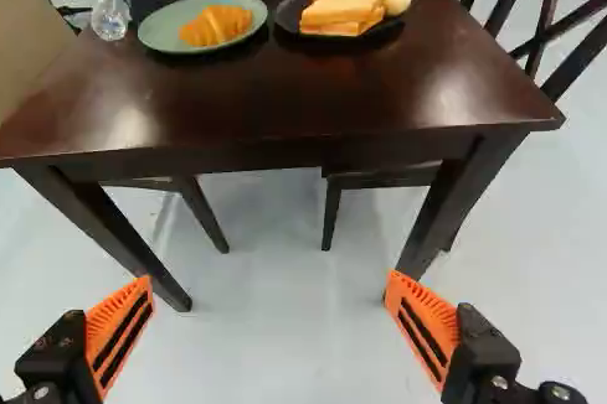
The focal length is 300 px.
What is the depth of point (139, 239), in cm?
68.4
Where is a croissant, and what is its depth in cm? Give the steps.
Position in the image: (219, 22)
Opposite edges: (179, 34), (250, 14)
Size in pixels = √((250 − 179)² + (34 − 14)²) = 74 px
Real size ≈ 13.8 cm
Distance from the camera = focal length × real size / size in pixels = 300 × 13.8 / 74 = 55.9 cm
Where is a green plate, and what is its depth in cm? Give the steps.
Position in the image: (158, 31)
Opposite edges: (138, 37), (267, 11)
Size in pixels = √((267 − 138)² + (37 − 11)²) = 132 px
Real size ≈ 25.4 cm
Distance from the camera = focal length × real size / size in pixels = 300 × 25.4 / 132 = 57.7 cm
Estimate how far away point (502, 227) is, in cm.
103.8
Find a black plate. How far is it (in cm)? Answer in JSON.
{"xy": [291, 9], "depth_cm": 59.3}
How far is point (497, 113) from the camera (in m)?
0.366
